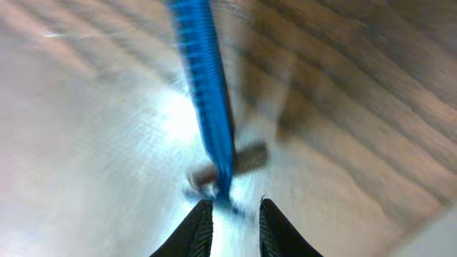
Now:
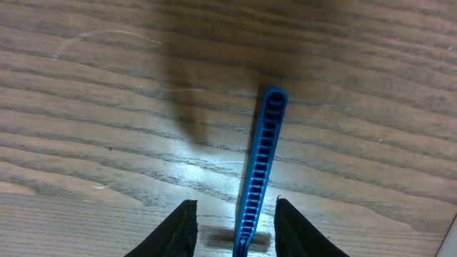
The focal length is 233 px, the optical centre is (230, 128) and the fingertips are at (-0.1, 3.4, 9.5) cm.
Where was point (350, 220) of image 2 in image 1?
[328, 182]
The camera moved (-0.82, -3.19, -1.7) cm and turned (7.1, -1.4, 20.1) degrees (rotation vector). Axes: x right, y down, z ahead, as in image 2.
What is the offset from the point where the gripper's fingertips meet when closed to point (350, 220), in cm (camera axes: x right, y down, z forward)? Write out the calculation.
Match in image 1: (328, 182)
Lens distortion: small
Corrected for the turn = (328, 182) rotated by (-7.1, 1.4, -20.1) degrees = (356, 174)
Parallax in y = 174 − 220 = -46 px
Pixels from centre = 174 − 128 = 46 px
Depth = (focal length × move down − pixels from centre × move ahead) ÷ parallax = (233 × (-3.19) − 46 × (-1.7)) ÷ (-46) = (-743.27 − (-78.2)) ÷ (-46) = -665.07 ÷ (-46) = 14.5 cm
Right of the camera ≈ 7.6 cm
Down from the camera ≈ 5.8 cm
Offset = (right, down, depth) − fingertips = (7.6, 5.8, 14.5) − (-0.1, 3.4, 9.5) = (7.7, 2.4, 5.0) cm
Would closing now pinch that exact spot? no
